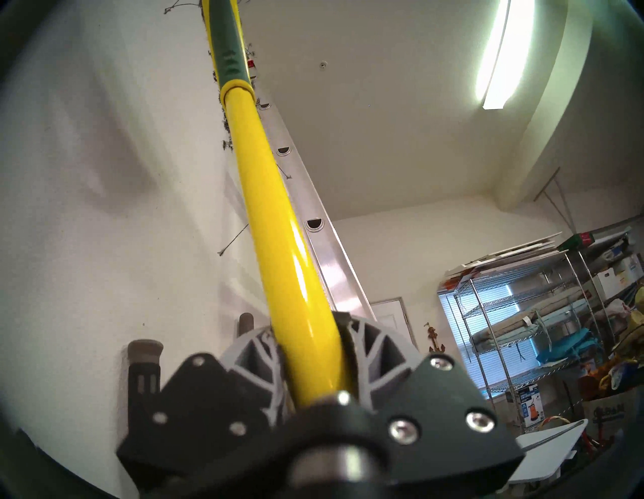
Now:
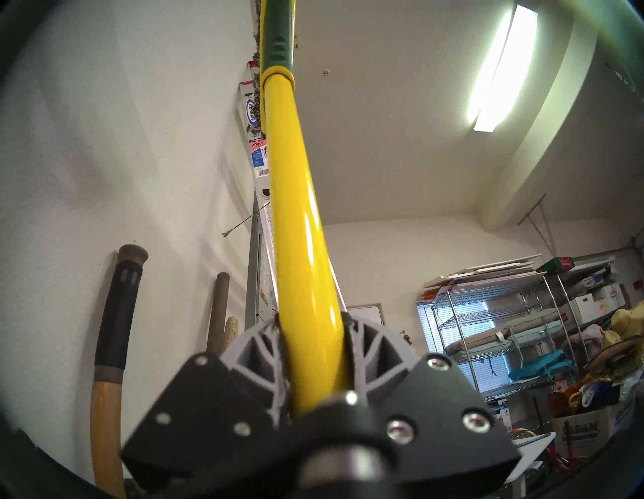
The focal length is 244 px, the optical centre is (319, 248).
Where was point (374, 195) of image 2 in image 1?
[384, 185]
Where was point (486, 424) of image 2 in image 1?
on the gripper
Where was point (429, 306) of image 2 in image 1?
[451, 295]
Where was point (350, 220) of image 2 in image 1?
[361, 213]
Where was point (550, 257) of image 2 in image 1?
[570, 234]
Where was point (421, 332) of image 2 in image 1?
[445, 323]
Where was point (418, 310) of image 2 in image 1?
[440, 300]
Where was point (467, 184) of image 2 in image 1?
[480, 164]
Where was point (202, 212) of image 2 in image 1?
[215, 252]
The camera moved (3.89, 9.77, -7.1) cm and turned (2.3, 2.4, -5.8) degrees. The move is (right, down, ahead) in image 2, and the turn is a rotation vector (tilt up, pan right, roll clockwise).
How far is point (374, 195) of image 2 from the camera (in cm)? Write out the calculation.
Same point in image 1: (384, 185)
Lens distortion: small
With the camera's turn undone = (384, 185) rotated by (-2.3, -2.4, 5.8) degrees = (378, 202)
Shift in y = 202 − 195 = 7 px, too small to triangulate
Estimated depth ≈ 293.2 cm
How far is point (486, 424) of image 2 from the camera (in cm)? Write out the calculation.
Same point in image 1: it moves with the camera, so can't triangulate
Estimated depth ≈ 5.1 cm
